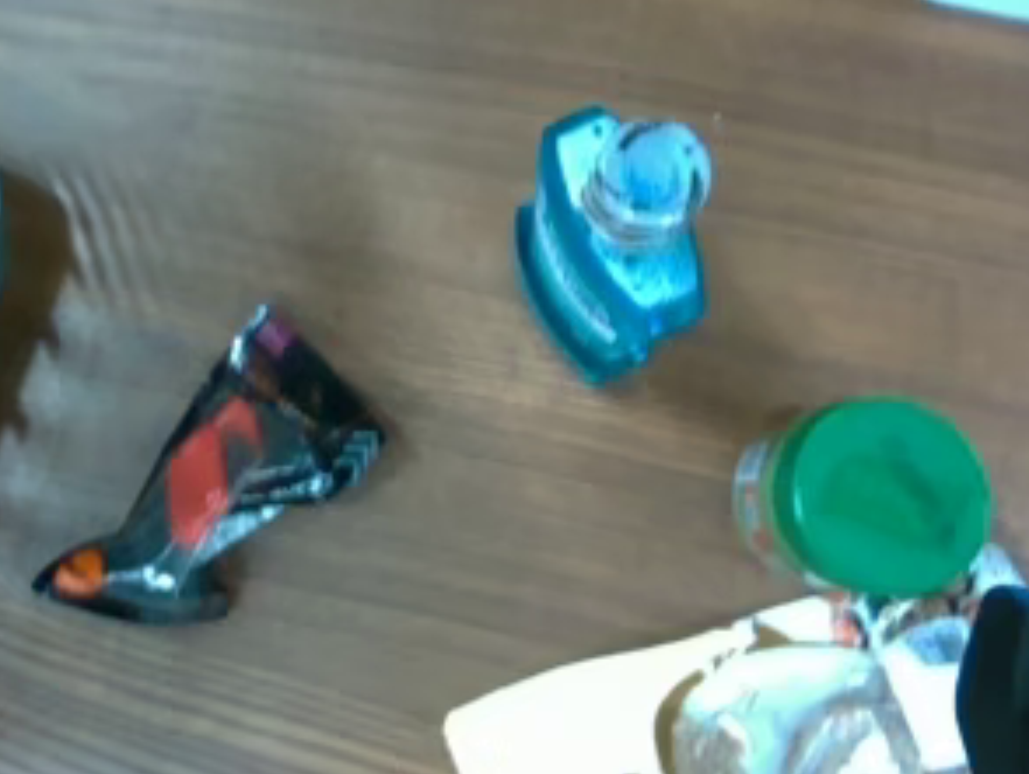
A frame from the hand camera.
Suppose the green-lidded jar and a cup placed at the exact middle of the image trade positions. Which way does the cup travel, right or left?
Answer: right
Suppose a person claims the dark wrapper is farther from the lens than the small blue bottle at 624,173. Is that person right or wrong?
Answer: right
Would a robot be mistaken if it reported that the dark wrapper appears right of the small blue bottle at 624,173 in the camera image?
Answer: yes
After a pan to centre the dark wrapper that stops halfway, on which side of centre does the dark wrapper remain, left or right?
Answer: left
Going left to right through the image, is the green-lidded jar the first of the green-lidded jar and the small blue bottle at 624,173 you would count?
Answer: no
